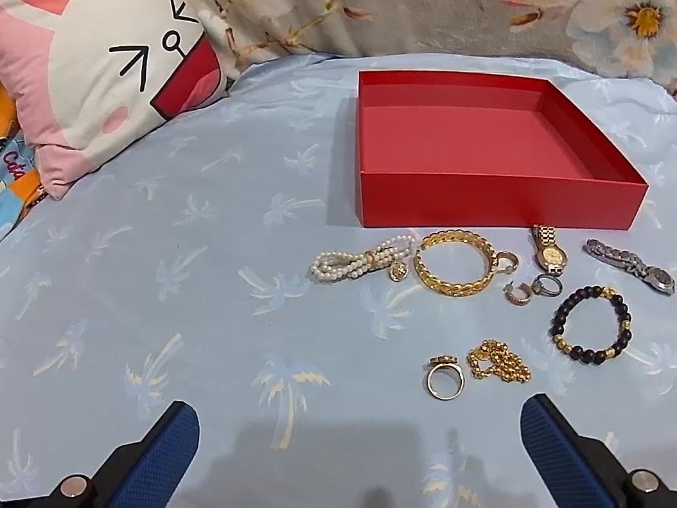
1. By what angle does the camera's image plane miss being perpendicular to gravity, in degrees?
about 47°
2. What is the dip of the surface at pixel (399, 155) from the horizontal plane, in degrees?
about 1°
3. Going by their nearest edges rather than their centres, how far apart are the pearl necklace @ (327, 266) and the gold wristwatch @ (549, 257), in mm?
about 93 millimetres
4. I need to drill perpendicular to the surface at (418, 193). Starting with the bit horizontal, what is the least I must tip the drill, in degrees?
about 0°
